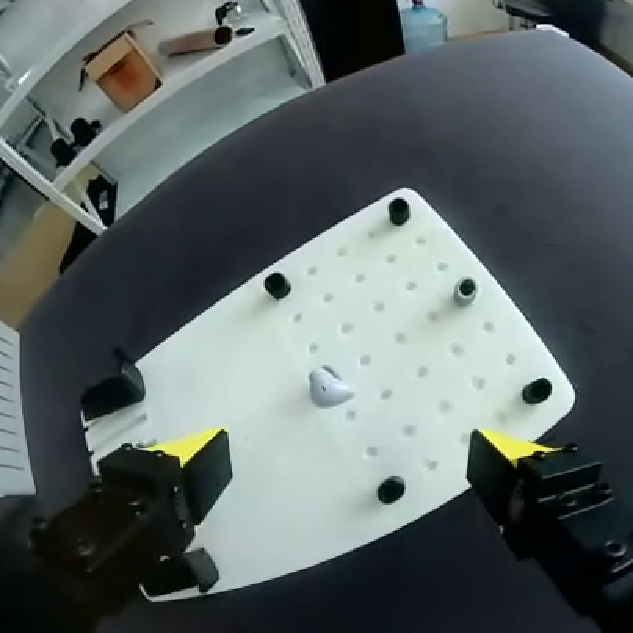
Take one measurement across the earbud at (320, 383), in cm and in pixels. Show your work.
True size ≈ 1.8 cm
Opposite edges: (309, 372), (340, 403)
Size in pixels = √((340 - 309)² + (403 - 372)²) = 44 px
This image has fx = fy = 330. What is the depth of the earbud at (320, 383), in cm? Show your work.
Distance from the camera = focal length × true size / size in pixels = 330 × 1.8 / 44 = 13.5 cm
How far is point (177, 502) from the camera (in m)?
0.067
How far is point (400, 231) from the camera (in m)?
0.186
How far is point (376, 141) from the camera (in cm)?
22.4
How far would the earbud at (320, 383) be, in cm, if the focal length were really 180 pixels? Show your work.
Distance from the camera = focal length × true size / size in pixels = 180 × 1.8 / 44 = 7.4 cm
